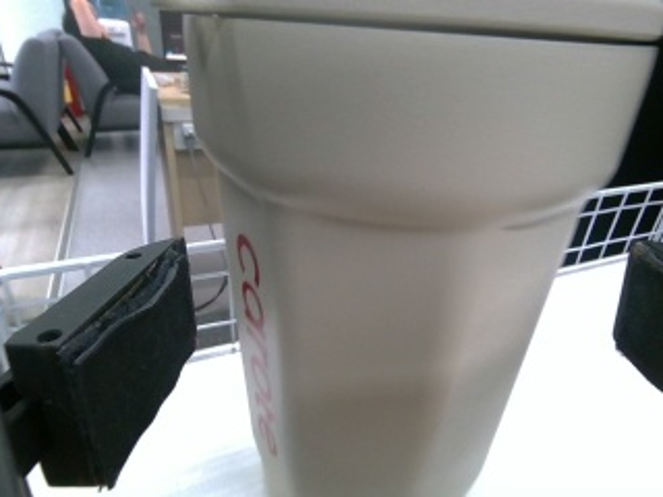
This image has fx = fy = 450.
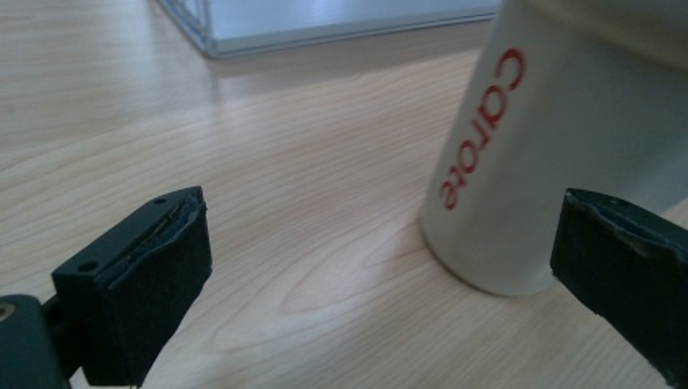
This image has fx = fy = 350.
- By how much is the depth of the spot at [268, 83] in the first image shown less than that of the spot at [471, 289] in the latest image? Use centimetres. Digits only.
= 9.6
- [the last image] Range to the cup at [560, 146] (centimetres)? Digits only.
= 10.6
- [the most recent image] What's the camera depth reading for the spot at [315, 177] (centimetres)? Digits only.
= 19.5
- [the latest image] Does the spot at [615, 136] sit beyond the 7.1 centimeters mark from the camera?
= yes
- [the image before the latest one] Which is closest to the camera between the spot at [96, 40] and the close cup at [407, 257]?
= close cup at [407, 257]
